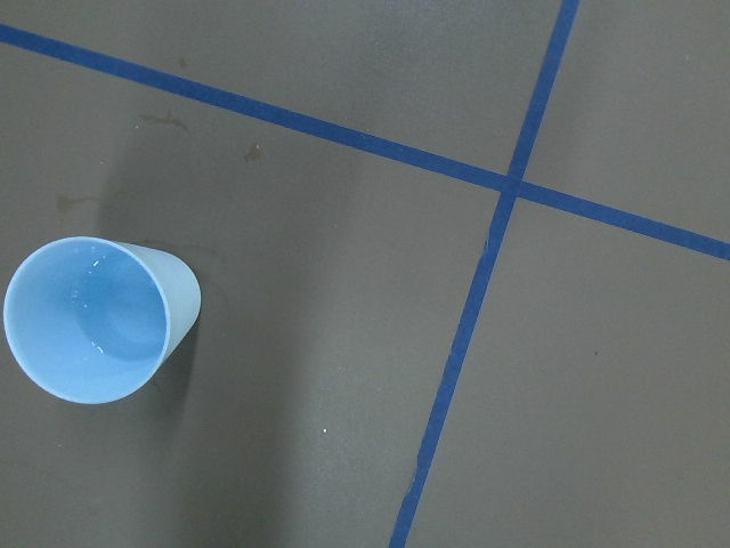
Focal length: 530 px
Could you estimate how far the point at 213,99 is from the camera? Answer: About 0.310 metres.
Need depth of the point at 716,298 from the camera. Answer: About 0.326 metres.
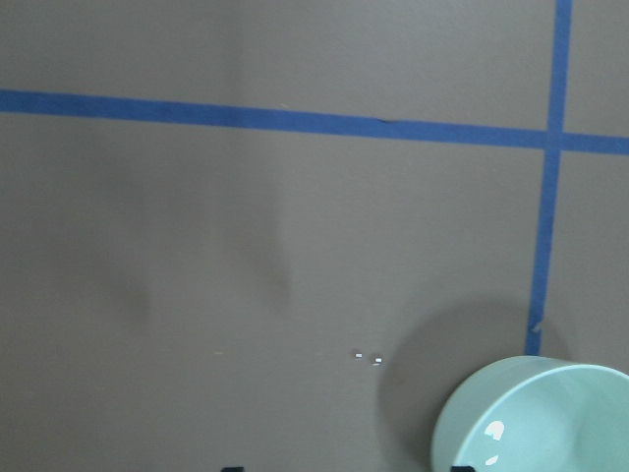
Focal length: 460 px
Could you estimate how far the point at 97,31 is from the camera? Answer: About 0.214 metres.
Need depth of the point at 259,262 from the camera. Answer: About 0.235 metres.
